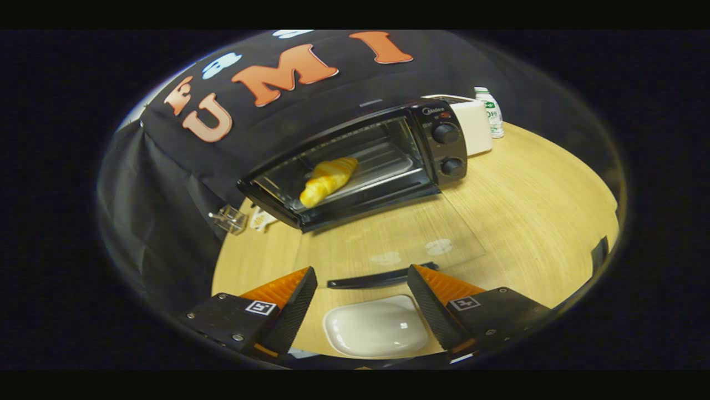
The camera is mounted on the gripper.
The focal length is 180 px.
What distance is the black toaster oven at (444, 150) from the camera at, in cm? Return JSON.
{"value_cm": 23.6}
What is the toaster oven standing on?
A light wooden table
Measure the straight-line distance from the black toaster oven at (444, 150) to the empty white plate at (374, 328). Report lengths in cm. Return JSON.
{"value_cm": 30.6}
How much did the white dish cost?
Can't tell from the photo
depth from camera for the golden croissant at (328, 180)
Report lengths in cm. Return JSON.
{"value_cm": 32.2}
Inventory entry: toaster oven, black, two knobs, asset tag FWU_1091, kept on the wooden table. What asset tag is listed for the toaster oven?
FWU_1091
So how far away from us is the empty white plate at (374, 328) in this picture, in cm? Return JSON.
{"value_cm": 19.4}
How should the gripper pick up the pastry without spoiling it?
Gently, without squashing it
